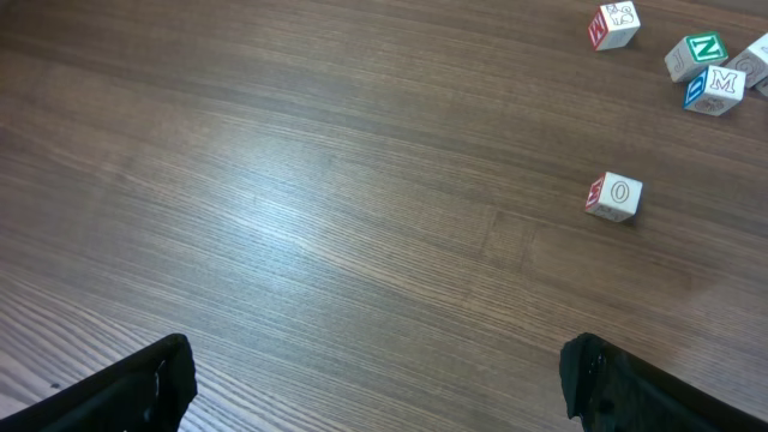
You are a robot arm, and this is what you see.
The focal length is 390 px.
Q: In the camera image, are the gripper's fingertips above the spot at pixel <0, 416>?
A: yes
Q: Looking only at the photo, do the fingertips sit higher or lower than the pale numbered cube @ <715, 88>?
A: lower
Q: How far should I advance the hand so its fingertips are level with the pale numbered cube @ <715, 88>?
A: 11.8in
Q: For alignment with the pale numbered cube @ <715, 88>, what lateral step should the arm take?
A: 11.9in right
